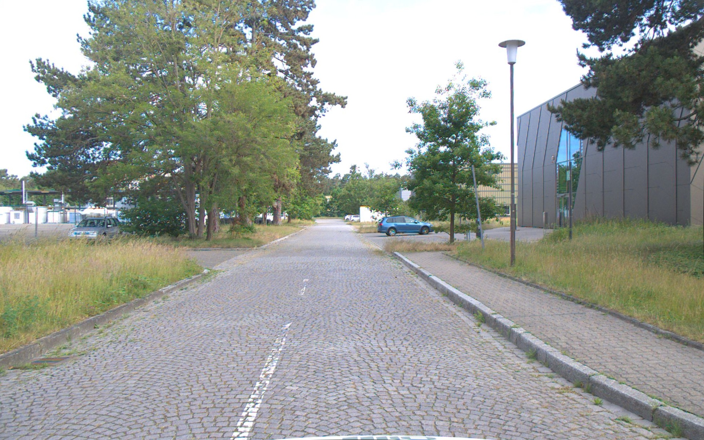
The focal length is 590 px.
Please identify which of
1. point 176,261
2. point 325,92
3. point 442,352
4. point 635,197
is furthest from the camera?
point 325,92

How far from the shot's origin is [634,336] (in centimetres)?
710

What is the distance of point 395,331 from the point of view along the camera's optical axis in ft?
26.5

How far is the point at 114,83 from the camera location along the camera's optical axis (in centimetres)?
2623

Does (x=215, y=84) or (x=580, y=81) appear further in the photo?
(x=215, y=84)

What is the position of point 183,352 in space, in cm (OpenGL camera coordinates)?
(-199, -148, -677)

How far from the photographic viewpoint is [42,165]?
35.3 metres

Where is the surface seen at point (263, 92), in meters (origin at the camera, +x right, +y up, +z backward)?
(-4.85, 6.04, -30.33)

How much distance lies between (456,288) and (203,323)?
550 centimetres

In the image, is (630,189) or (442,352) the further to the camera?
(630,189)

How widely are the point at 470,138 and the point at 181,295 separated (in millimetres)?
17503

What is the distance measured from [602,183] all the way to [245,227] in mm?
23783

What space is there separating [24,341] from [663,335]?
778 cm

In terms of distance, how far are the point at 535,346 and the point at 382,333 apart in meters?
1.95

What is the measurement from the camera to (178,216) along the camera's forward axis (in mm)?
31197

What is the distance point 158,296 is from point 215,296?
4.34 ft

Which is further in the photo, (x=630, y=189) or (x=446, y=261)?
(x=630, y=189)

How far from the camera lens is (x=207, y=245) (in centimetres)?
2862

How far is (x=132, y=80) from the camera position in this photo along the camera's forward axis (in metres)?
28.0

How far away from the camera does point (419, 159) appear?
79.4 feet

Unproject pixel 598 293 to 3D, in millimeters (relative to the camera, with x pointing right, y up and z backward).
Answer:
(3925, -1195, -9668)

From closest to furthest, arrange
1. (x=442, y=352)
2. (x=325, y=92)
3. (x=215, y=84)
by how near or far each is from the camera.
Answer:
(x=442, y=352) → (x=215, y=84) → (x=325, y=92)

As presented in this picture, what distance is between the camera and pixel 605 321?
800 centimetres
